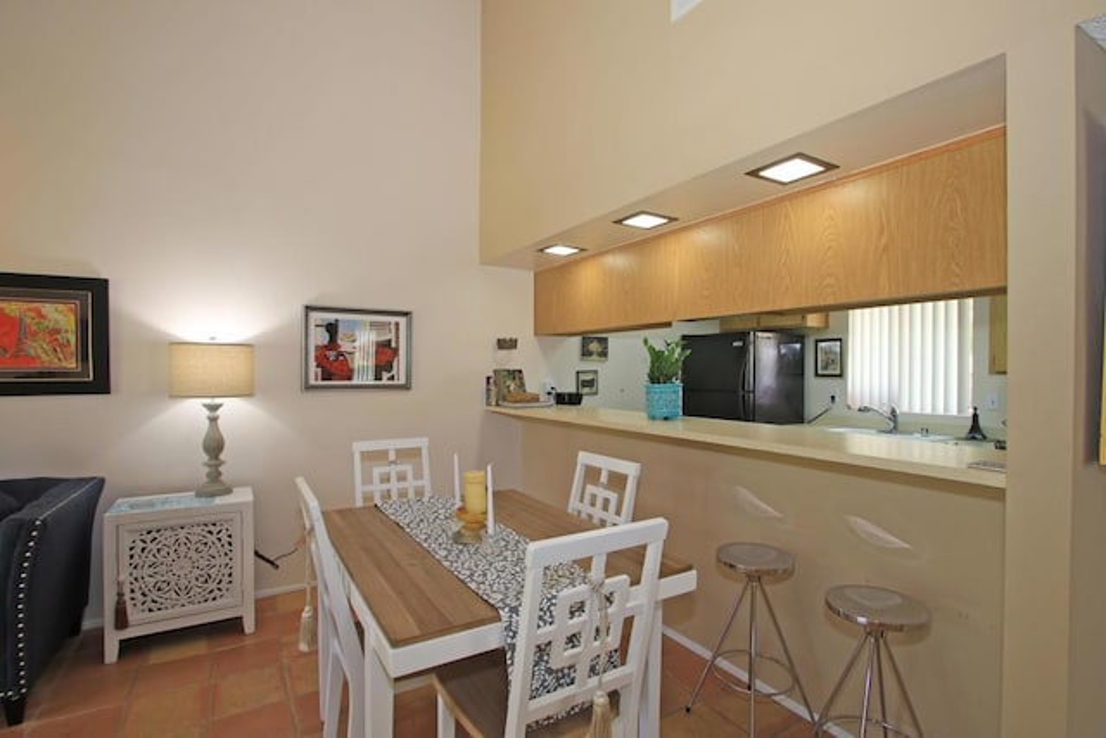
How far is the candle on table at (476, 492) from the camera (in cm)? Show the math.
Endpoints: (475, 470), (475, 514)
Physical span ≈ 15.9 cm
Span in pixels = 514 − 470 = 44 px
Focal length ≈ 550 px
Depth = focal length × physical span / span in pixels = 550 × 15.9 / 44 = 198.8 cm
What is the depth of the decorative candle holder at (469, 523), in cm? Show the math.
Endpoints: (464, 506), (464, 544)
Physical span ≈ 13.3 cm
Span in pixels = 544 − 506 = 38 px
Depth = focal length × physical span / span in pixels = 550 × 13.3 / 38 = 192.5 cm
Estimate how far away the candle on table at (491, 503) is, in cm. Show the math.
Endpoints: (490, 463), (490, 535)
Physical span ≈ 26.7 cm
Span in pixels = 535 − 463 = 72 px
Depth = focal length × physical span / span in pixels = 550 × 26.7 / 72 = 204.0 cm
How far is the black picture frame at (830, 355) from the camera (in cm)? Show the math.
Endpoints: (828, 338), (828, 377)
Physical span ≈ 33.6 cm
Span in pixels = 377 − 338 = 39 px
Depth = focal length × physical span / span in pixels = 550 × 33.6 / 39 = 473.8 cm
